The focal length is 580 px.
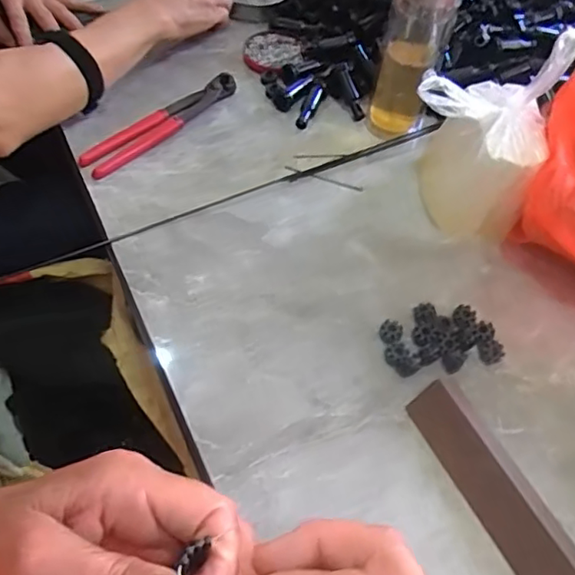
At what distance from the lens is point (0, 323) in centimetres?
73.1

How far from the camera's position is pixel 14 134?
53.5cm

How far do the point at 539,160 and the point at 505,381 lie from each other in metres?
0.197

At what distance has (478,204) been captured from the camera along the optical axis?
0.545 meters

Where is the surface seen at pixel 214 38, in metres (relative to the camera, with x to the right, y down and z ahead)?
(-0.093, -0.319, 0.742)

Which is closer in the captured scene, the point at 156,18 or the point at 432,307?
the point at 432,307

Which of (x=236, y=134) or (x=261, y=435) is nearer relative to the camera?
(x=261, y=435)

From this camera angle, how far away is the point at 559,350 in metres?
0.504

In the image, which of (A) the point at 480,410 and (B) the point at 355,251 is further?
(B) the point at 355,251

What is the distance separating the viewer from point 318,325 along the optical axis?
1.625 ft

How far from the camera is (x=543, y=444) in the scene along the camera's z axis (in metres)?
0.444

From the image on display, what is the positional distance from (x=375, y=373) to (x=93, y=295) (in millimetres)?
432

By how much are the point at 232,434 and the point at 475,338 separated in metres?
0.214

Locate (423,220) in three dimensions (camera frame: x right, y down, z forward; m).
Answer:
(0.136, -0.067, 0.576)

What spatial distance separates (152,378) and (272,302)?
0.204m

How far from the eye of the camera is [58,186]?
27.72 inches

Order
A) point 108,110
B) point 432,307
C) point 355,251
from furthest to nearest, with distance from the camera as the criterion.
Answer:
1. point 108,110
2. point 355,251
3. point 432,307

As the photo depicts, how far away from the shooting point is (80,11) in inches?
29.20

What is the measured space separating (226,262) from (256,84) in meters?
0.260

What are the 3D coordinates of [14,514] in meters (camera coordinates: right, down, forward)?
(-0.102, 0.085, 0.223)

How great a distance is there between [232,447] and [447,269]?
25.8 centimetres

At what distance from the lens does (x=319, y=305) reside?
1.663ft

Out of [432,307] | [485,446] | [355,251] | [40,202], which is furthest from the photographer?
[40,202]
